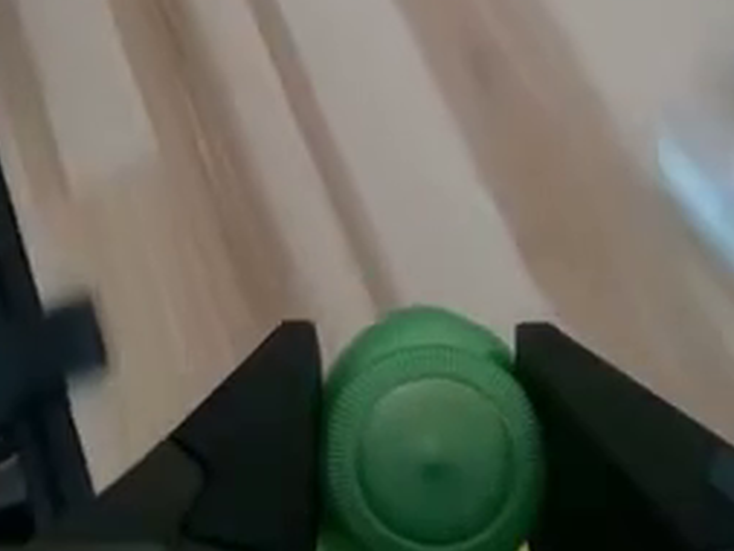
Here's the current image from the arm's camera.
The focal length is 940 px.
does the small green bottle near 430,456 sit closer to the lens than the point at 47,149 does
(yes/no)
yes
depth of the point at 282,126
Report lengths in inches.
11.5in
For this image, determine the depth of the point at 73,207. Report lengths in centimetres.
30.3cm
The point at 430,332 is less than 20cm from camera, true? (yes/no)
yes
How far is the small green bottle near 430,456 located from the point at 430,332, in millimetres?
13mm
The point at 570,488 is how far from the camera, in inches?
3.3in
